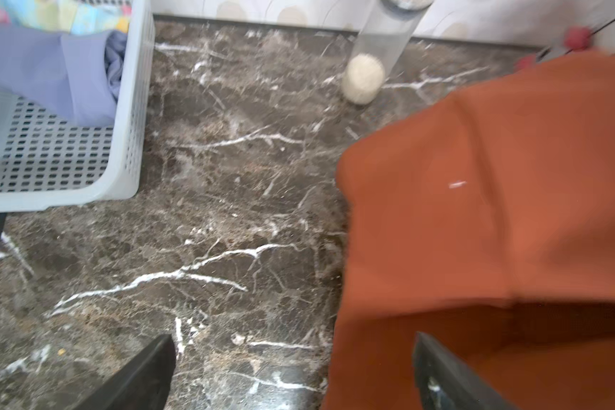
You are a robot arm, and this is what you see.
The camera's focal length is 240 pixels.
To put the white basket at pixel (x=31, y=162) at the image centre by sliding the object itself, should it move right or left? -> right
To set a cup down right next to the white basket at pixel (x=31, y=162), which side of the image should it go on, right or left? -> left
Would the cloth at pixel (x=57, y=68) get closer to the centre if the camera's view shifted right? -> no
